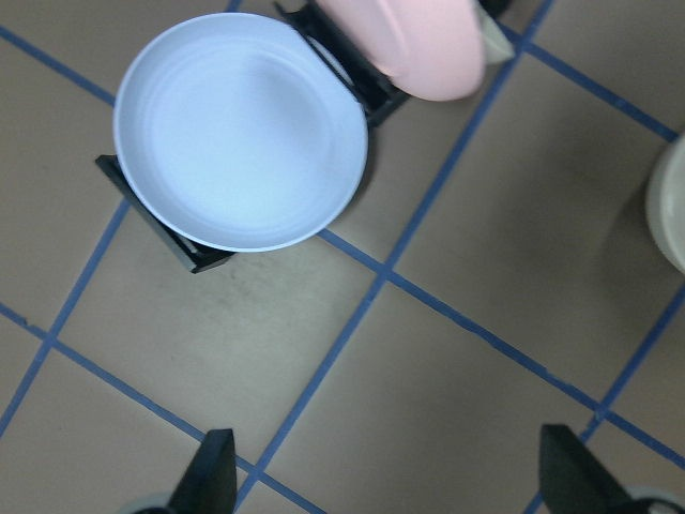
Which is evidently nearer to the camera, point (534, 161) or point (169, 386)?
point (534, 161)

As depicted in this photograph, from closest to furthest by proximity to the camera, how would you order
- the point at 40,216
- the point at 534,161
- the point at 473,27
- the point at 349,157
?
the point at 473,27, the point at 349,157, the point at 534,161, the point at 40,216

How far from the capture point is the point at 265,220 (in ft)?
1.426

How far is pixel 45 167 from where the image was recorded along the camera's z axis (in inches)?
18.89

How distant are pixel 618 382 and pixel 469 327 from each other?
0.496ft

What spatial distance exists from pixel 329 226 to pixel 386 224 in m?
0.055

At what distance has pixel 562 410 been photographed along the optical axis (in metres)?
0.479

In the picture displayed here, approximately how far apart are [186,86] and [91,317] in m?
0.246

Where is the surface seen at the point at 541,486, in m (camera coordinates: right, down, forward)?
(0.058, 0.067, 0.147)

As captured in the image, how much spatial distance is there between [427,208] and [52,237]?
14.39 inches

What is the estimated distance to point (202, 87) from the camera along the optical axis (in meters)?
0.429

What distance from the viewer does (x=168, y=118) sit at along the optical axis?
0.422 m

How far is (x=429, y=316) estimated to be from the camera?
1.562 ft

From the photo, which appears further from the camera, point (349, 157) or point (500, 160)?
point (500, 160)

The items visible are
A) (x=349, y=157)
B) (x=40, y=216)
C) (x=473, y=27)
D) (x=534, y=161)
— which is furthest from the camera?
(x=40, y=216)

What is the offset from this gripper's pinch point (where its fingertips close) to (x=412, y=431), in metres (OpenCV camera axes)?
(0.054, 0.112, 0.329)

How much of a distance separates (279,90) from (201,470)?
372mm

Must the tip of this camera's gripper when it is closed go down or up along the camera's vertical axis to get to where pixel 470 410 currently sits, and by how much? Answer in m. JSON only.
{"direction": "down", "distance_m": 0.090}

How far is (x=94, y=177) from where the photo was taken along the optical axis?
1.570ft

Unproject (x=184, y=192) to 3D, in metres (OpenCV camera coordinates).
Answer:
(-0.139, -0.058, 0.431)

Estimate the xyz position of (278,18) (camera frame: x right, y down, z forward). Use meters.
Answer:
(-0.061, -0.219, 0.452)

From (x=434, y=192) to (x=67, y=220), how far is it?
0.355 m

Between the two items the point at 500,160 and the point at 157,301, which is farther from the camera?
the point at 157,301

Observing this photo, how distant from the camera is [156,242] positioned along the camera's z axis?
1.581ft

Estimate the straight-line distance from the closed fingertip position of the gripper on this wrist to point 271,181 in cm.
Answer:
31.6

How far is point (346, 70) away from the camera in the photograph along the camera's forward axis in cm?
41.6

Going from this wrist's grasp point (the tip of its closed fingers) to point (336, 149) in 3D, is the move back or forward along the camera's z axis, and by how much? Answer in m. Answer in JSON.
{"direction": "forward", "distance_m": 0.275}
